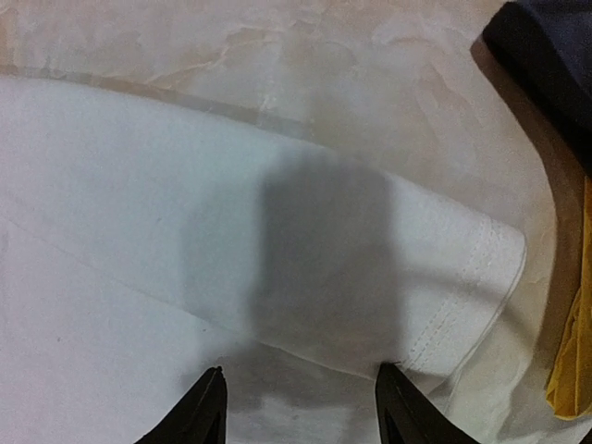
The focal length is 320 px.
**What distance separates the point at (377,331) from the point at (64,213), in cm? Leave out the unit.**
10.8

**What distance separates the point at (27,254) from the point at (426,331), in cm? Leave out the unit.**
15.0

**What distance separates the point at (26,198) from the point at (291,37), in cm? Leave out the unit.**
11.1

